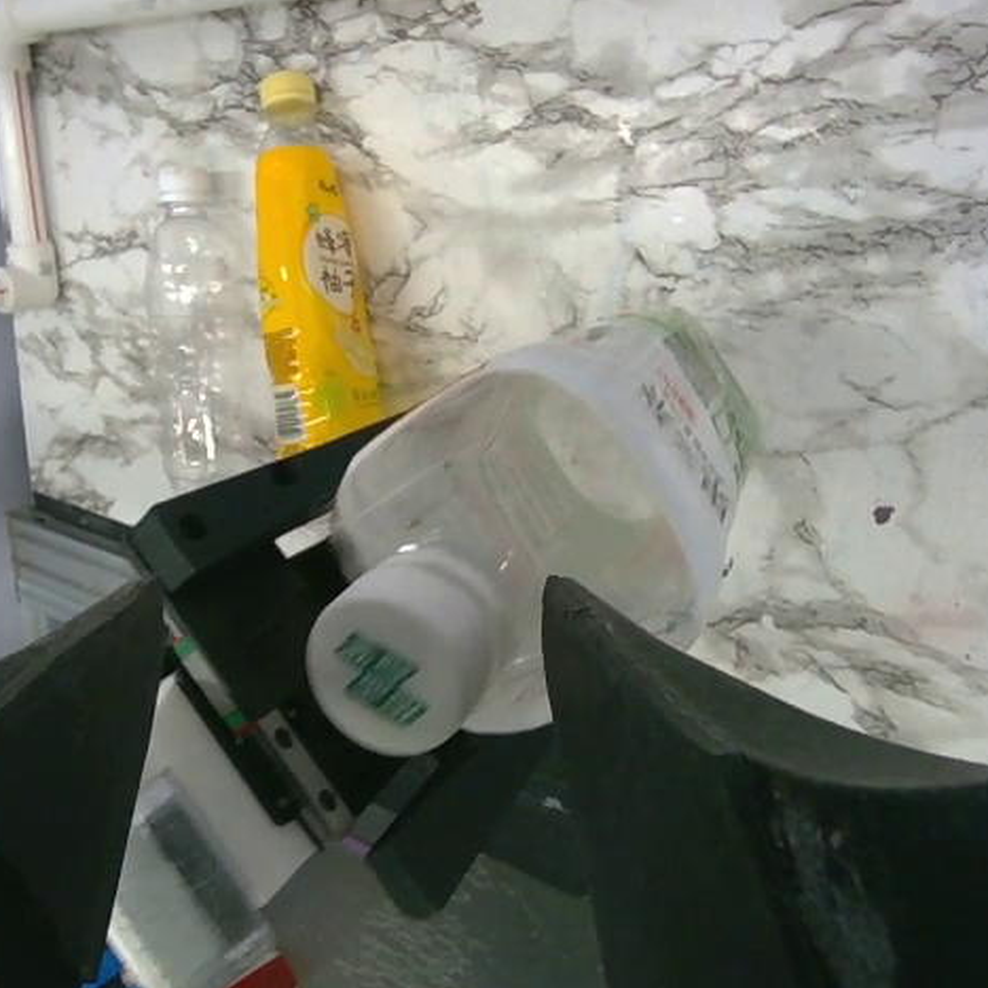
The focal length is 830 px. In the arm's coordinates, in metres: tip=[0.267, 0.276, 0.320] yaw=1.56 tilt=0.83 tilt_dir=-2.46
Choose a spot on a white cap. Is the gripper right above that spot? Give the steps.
White cap: pixel (388, 680)
Where the gripper would land: (350, 599)
Offset right in the picture: about 0.013 m
Offset up in the picture: about -0.010 m
Picture right, in the arm's axes = (cos(yaw), sin(yaw)) = (cos(1.56), sin(1.56)) = (0.011, 1.000)
Picture up, in the arm's axes = (-sin(yaw), cos(yaw)) = (-1.000, 0.011)
Move = offset right * picture right + offset up * picture up = 0.013 * (0.011, 1.000) + (-0.010) * (-1.000, 0.011) = (0.010, 0.013) m
New position = tip + move = (0.267, 0.276) + (0.010, 0.013) = (0.277, 0.289) m
Distance to move = sqrt(0.010^2 + 0.013^2) = 0.016 m
Lined up (within 0.02 m)? 0.016 < 0.02, so yes
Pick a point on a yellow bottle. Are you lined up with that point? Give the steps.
Yellow bottle: pixel (309, 295)
Where the gripper would land: (350, 599)
Offset right in the picture: about -0.203 m
Offset up in the picture: about 0.044 m
Picture right, in the arm's axes = (cos(yaw), sin(yaw)) = (cos(1.56), sin(1.56)) = (0.011, 1.000)
Picture up, in the arm's axes = (-sin(yaw), cos(yaw)) = (-1.000, 0.011)
Move = offset right * picture right + offset up * picture up = -0.203 * (0.011, 1.000) + 0.044 * (-1.000, 0.011) = (-0.046, -0.203) m
New position = tip + move = (0.267, 0.276) + (-0.046, -0.203) = (0.221, 0.073) m
Distance to move = sqrt((-0.046)^2 + (-0.203)^2) = 0.208 m
Lined up (within 0.02 m)? 0.208 >= 0.02, so no
